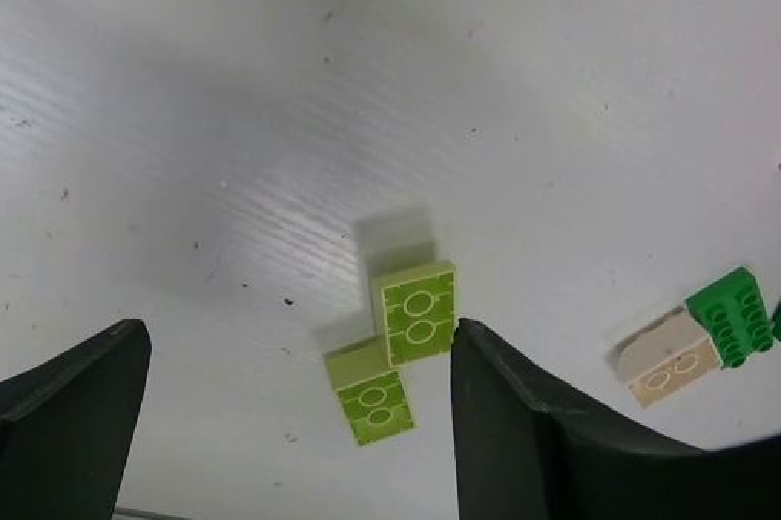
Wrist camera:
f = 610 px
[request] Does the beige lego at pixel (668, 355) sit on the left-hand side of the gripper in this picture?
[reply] no
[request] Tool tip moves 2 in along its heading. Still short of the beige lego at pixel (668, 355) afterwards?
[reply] yes
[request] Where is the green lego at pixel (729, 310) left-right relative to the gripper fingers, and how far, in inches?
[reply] right 8.9 in
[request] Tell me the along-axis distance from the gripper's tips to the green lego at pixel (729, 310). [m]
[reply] 0.099 m
